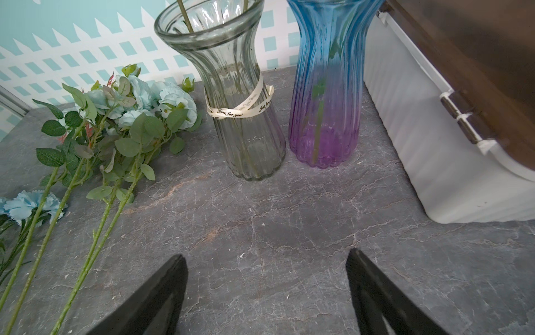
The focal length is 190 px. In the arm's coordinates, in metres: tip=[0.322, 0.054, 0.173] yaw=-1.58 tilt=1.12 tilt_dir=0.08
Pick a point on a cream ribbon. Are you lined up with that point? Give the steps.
Cream ribbon: at (236, 112)
Going straight down, the gripper lands at: (288, 295)
Offset right in the image ≈ -0.036 m
Offset up in the image ≈ 0.150 m
Image right, in the arm's axes = (cos(yaw), sin(yaw)) = (cos(-1.58), sin(-1.58)) = (-0.009, -1.000)
Image up, in the arm's axes = (-sin(yaw), cos(yaw)) = (1.000, -0.009)
Move = offset right × image right + offset up × image up = -0.036 × (-0.009, -1.000) + 0.150 × (1.000, -0.009) = (0.150, 0.035) m
New position = tip + move = (0.322, 0.054) + (0.150, 0.035) = (0.472, 0.089) m
Distance to move = √(0.150² + 0.035²) = 0.154 m
Lined up (within 0.02 m)? 0.154 ≥ 0.02, so no
